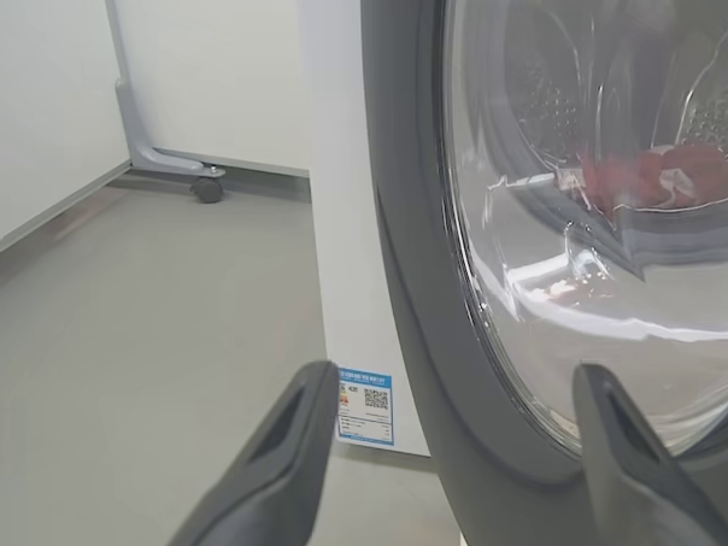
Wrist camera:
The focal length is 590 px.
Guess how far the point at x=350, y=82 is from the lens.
435 millimetres, roughly.

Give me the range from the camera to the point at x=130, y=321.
Roughly 898 millimetres.

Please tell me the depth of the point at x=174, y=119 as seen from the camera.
1201 millimetres from the camera.

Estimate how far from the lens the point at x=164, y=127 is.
Close to 1219 millimetres.

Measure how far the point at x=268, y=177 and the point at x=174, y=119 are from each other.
Around 203 millimetres, point to point.

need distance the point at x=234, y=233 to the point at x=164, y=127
Approximately 286 millimetres.

